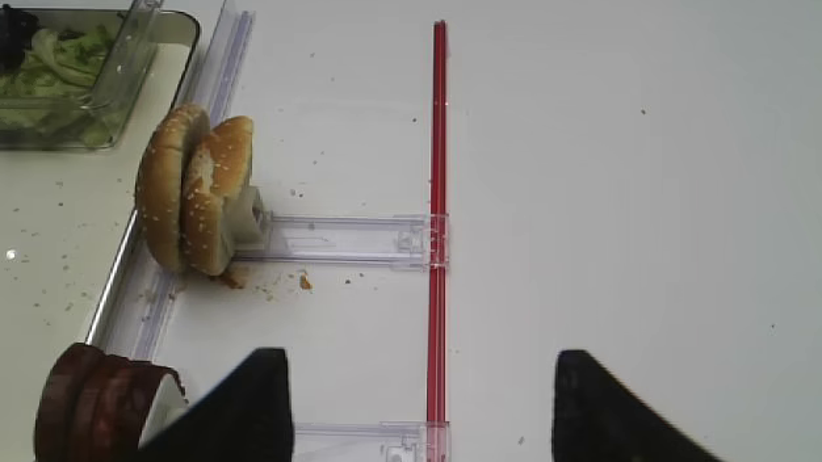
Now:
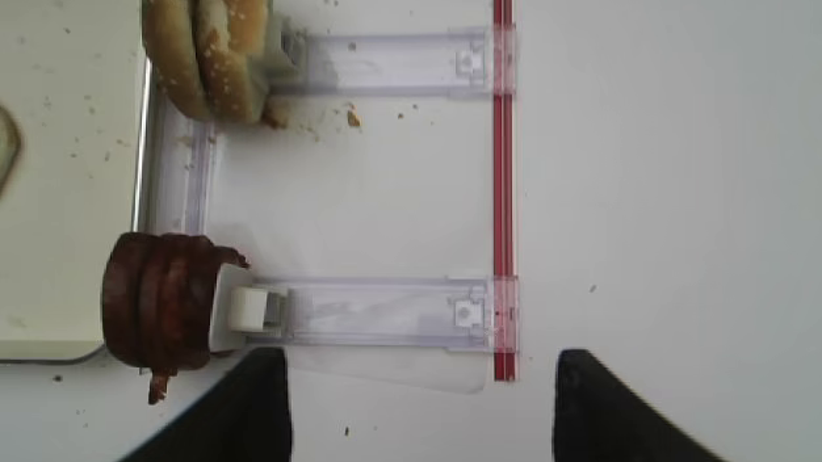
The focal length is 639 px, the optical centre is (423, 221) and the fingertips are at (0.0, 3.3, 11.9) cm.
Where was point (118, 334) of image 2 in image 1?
[47, 434]
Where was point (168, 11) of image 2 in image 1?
[165, 158]
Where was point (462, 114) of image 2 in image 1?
[403, 283]
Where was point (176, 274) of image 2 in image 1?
[119, 383]
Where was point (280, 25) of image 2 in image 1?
[253, 194]
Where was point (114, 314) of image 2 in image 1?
[48, 414]
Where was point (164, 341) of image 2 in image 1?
[91, 451]
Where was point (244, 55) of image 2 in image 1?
[222, 197]
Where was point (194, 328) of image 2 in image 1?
[125, 437]
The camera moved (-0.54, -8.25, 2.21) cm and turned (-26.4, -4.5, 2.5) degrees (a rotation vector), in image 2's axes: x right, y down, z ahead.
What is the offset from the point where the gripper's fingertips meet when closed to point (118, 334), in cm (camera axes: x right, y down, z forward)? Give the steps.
In image 1: (47, 434)
Lens distortion: small
Corrected for the turn = (47, 434) rotated by (26.4, 4.5, -2.5) degrees = (130, 143)
Disparity in y = 143 - 334 = -191 px
Pixels from centre = 143 - 221 = -78 px
Depth = (focal length · move down - pixels from centre · move ahead) / disparity = (639 · (-8.25) - (-78) · 2.21) / (-191) = (-5271.75 - (-172.38)) / (-191) = -5099.37 / (-191) = 26.7 cm
Right of the camera = (x - centre x) · depth / focal length = (118 - 423) · 26.7 / 639 = -12.7 cm
Down from the camera = (y - centre y) · depth / focal length = (334 - 221) · 26.7 / 639 = 4.7 cm
Offset = (right, down, depth) - fingertips = (-12.7, 4.7, 26.7) - (0.0, 3.3, 11.9) = (-12.7, 1.4, 14.8) cm
Would the fingertips close on that exact spot? no
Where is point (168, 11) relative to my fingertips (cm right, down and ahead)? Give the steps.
In image 1: (165, 158)
Lens distortion: small
Corrected for the turn = (165, 158) rotated by (26.4, 4.5, -2.5) degrees = (176, -158)
Disparity in y = -158 - 11 = -169 px
Pixels from centre = -158 - 221 = -379 px
Depth = (focal length · move down - pixels from centre · move ahead) / disparity = (639 · (-8.25) - (-379) · 2.21) / (-169) = (-5271.75 - (-837.59)) / (-169) = -4434.16 / (-169) = 26.2 cm
Right of the camera ≈ -10.3 cm
Down from the camera ≈ -8.5 cm
Offset = (right, down, depth) - fingertips = (-10.3, -8.5, 26.2) - (0.0, 3.3, 11.9) = (-10.3, -11.8, 14.3) cm
Would the fingertips close on that exact spot? no
